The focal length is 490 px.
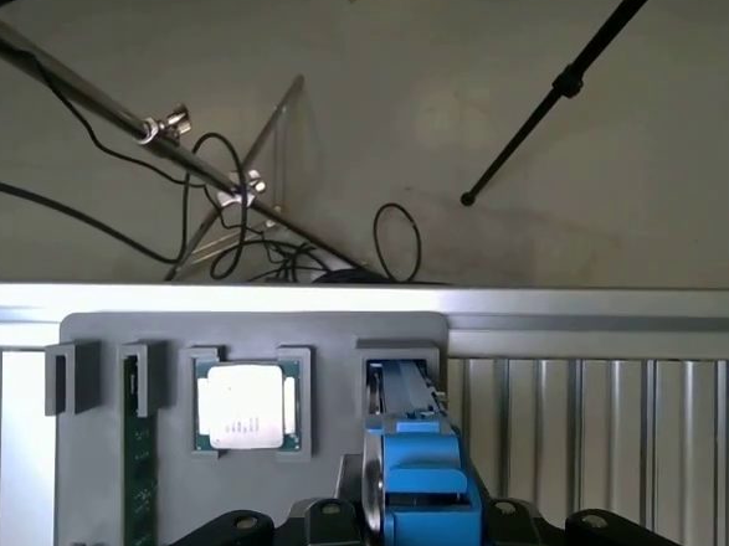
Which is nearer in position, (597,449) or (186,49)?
(597,449)

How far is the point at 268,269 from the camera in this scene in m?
1.034

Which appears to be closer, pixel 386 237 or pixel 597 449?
pixel 597 449

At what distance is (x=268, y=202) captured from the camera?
1.094 meters

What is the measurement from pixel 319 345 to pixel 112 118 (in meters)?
0.277

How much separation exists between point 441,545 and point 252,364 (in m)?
0.168

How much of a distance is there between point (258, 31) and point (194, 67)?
16.9cm

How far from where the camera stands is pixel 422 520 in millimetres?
94

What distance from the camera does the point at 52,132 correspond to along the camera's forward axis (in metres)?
1.118

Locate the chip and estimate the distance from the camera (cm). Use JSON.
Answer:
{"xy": [241, 402], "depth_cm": 24.4}

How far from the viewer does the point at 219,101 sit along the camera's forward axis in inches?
43.94

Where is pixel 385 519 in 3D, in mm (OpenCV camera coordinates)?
(4, 49, 95)

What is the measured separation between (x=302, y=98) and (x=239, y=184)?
466mm

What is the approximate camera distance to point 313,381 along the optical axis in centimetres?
25.7

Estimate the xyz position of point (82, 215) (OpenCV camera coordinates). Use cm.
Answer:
(-63.3, -12.9, 109.9)

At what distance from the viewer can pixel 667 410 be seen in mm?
261

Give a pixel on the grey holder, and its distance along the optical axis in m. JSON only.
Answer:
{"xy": [96, 503], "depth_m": 0.257}

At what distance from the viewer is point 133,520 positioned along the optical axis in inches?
9.39
